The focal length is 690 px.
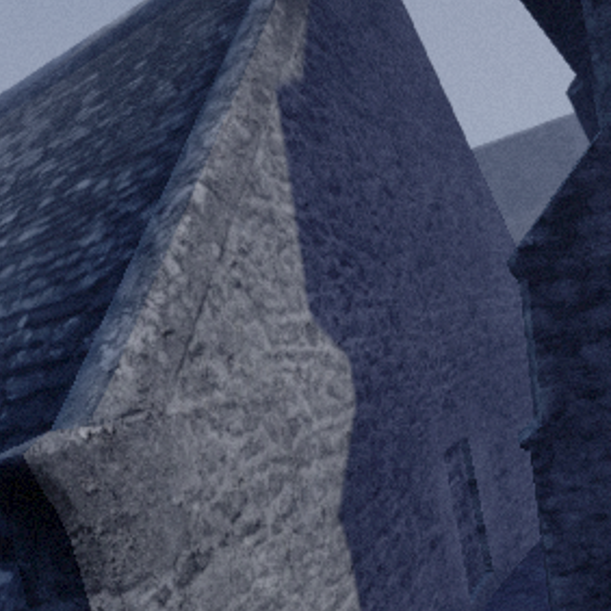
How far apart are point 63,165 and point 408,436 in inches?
176

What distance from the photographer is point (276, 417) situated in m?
4.54

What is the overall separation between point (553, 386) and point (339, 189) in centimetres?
298

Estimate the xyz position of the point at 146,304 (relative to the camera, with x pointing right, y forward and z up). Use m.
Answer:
(-0.85, 3.61, 0.00)

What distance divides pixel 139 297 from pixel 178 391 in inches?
21.9

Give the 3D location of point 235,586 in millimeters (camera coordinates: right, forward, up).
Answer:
(-381, 3627, -1534)

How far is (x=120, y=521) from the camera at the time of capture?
9.40 feet

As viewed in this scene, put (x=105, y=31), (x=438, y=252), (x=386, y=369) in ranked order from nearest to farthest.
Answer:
(x=386, y=369) < (x=438, y=252) < (x=105, y=31)

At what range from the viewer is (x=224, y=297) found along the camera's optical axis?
4.22m

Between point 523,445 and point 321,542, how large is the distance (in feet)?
11.3

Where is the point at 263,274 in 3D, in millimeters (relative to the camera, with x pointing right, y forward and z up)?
(-314, 4812, 198)

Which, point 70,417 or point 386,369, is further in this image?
point 386,369

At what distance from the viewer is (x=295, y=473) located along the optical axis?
4640 millimetres

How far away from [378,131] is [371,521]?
15.0 ft

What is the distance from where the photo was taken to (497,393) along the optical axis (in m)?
10.9

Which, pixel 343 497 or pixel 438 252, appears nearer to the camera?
pixel 343 497

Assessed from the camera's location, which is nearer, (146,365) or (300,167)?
(146,365)

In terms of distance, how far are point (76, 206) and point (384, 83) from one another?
15.2ft

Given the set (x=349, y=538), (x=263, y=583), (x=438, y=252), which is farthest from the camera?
(x=438, y=252)

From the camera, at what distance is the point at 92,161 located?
6.63 meters

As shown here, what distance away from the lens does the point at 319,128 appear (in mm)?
6569

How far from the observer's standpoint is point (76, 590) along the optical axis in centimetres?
269

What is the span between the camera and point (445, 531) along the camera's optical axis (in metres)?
7.83
